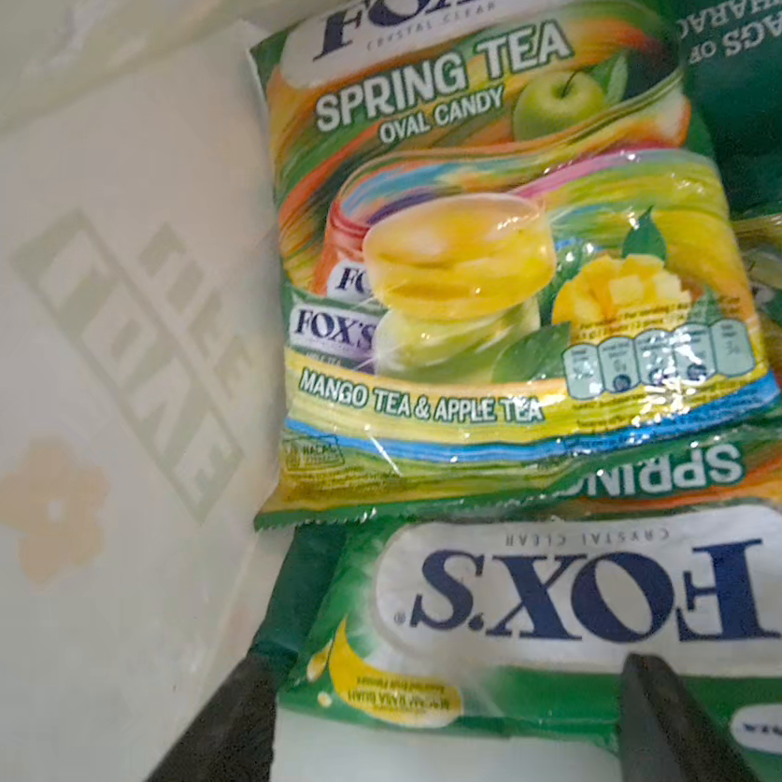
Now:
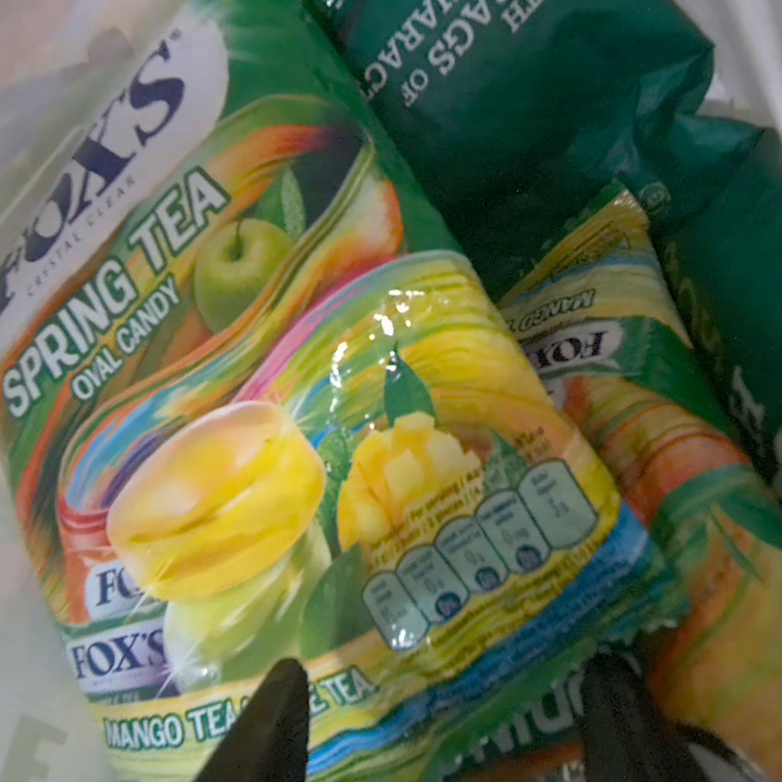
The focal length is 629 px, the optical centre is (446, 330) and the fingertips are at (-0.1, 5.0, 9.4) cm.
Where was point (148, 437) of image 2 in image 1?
[424, 190]
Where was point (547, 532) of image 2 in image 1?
[718, 360]
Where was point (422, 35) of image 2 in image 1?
[727, 20]
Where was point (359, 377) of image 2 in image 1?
[613, 216]
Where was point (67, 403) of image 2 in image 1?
[370, 138]
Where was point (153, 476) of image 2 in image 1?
[416, 219]
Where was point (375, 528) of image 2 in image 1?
[589, 316]
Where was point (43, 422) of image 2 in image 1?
[343, 144]
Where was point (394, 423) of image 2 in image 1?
[627, 256]
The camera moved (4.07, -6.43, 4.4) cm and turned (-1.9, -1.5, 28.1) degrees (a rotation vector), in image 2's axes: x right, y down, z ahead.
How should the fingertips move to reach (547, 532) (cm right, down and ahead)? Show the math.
Same point in image 1: (718, 360)
Lens distortion: small
Without the rotation = (718, 360) rotated by (1.9, 1.5, -28.1) degrees = (715, 203)
Shift in y = 203 - 532 = -329 px
Pixels from centre = 203 - 330 = -127 px
Depth = (focal length · move down - pixels from centre · move ahead) / shift = (629 · (-6.43) - (-127) · 4.4) / (-329) = (-4044.47 - (-558.8)) / (-329) = -3485.67 / (-329) = 10.6 cm
Right of the camera ≈ 1.7 cm
Down from the camera ≈ 3.2 cm
From the fingertips = (right, down, depth) - fingertips = (1.7, 3.2, 10.6) - (-0.1, 5.0, 9.4) = (1.8, -1.8, 1.2) cm
Between the fingers? no
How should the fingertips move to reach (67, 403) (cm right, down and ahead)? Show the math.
Same point in image 1: (370, 138)
Lens distortion: small, but non-square pixels can throw off triangulation
Depth ≈ 13.4 cm
Right of the camera ≈ -8.0 cm
Down from the camera ≈ 1.4 cm
From the fingertips = (right, down, depth) - fingertips = (-8.0, 1.4, 13.4) - (-0.1, 5.0, 9.4) = (-7.9, -3.6, 4.0) cm
Between the fingers? no
